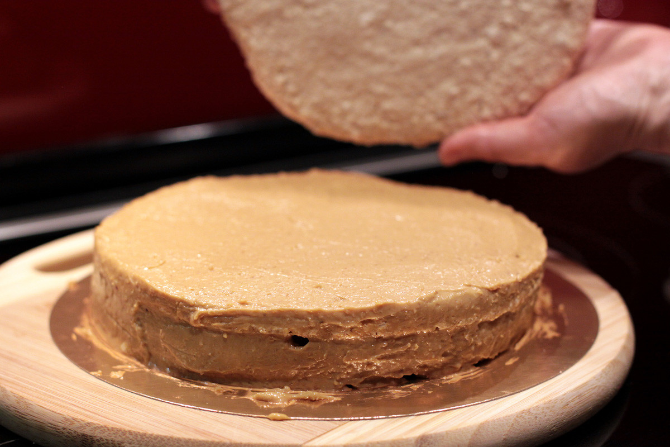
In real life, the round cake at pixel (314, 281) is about 8.9 inches long.
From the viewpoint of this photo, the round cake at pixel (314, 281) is 19.1 inches away.
